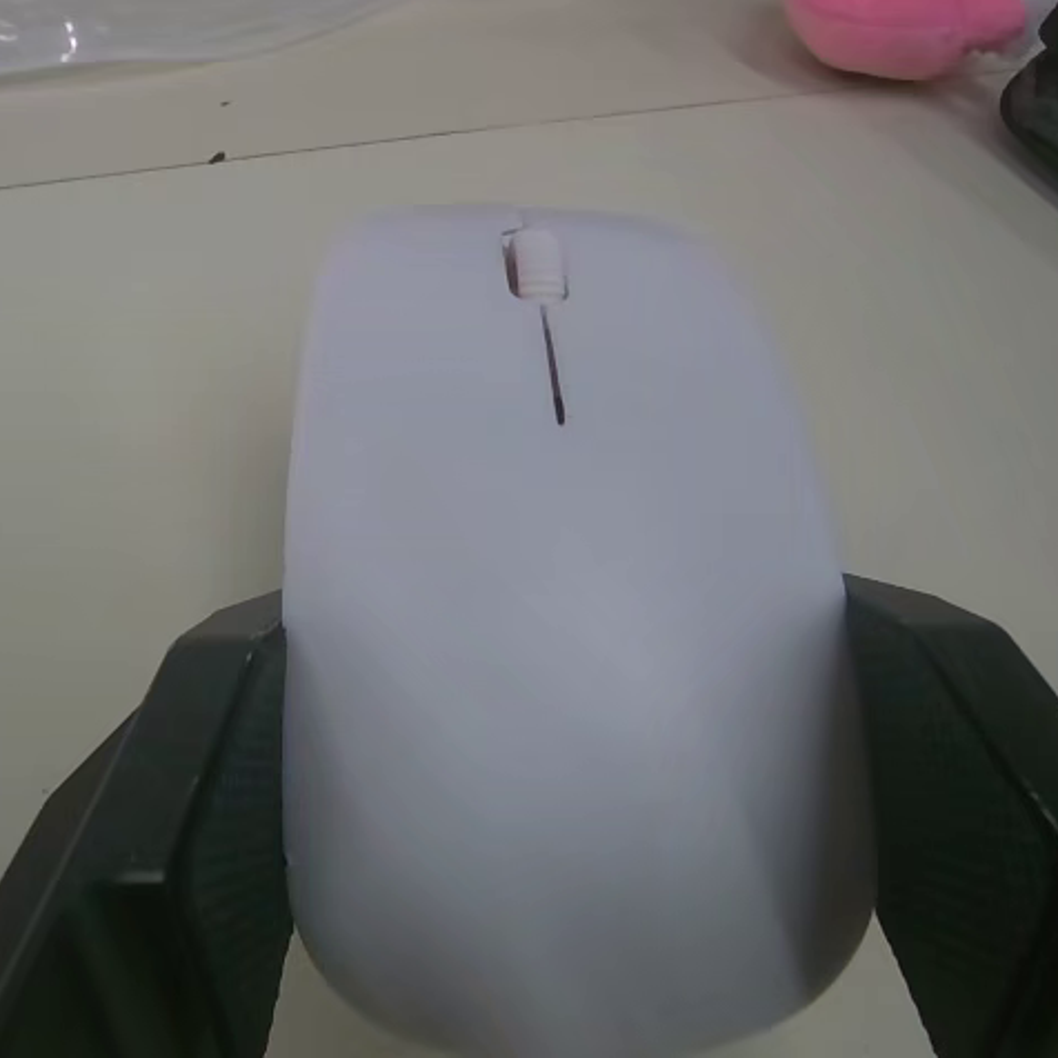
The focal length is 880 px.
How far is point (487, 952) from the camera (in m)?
0.073
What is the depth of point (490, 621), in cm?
8.2
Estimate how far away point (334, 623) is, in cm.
8.3
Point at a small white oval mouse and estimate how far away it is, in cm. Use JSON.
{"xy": [579, 834], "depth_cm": 7.4}
